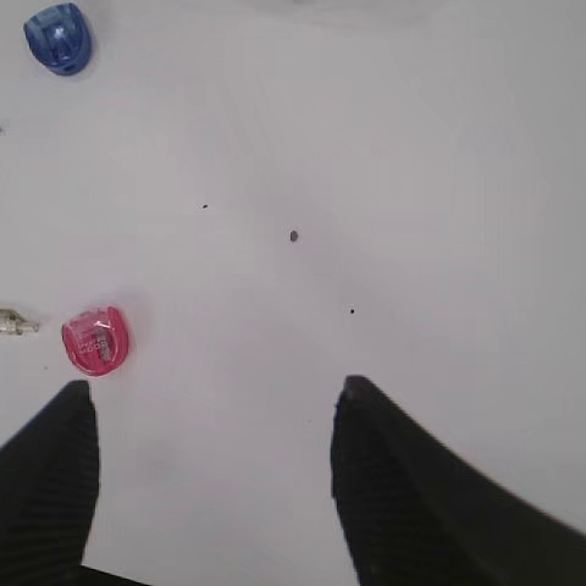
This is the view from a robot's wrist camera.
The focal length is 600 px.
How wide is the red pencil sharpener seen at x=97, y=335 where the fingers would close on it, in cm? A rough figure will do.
approximately 4cm

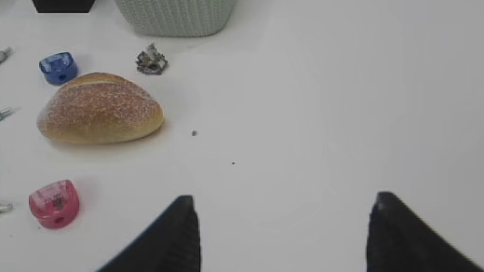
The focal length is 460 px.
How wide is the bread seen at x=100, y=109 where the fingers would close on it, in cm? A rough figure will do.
approximately 7cm

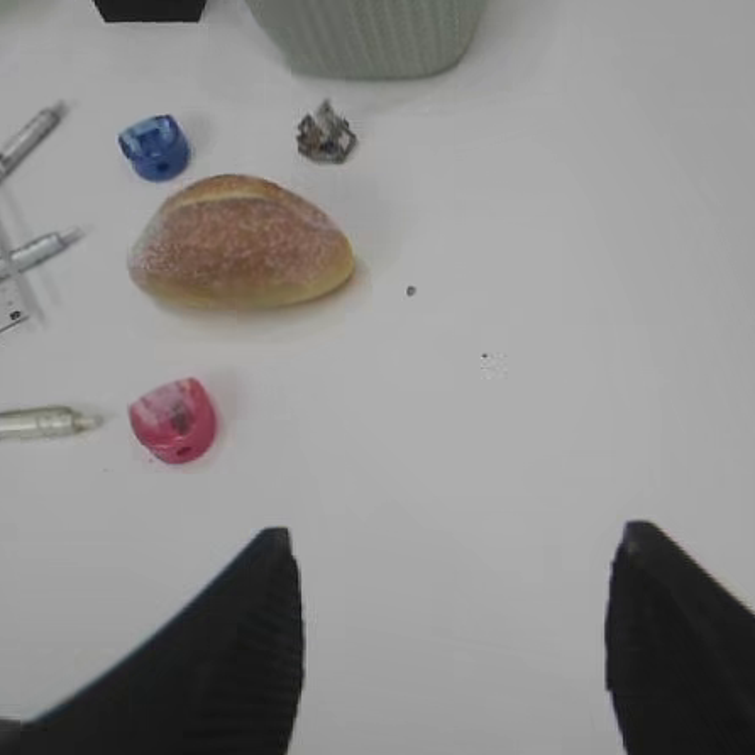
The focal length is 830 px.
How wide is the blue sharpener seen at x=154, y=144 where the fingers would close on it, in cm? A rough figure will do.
approximately 3cm

